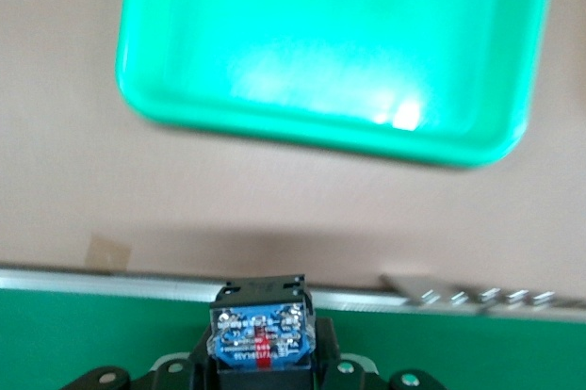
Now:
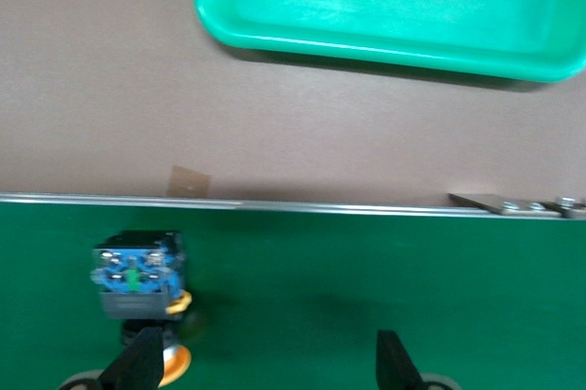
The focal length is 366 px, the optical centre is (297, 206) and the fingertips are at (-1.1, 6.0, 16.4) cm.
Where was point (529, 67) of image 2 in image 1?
[455, 149]
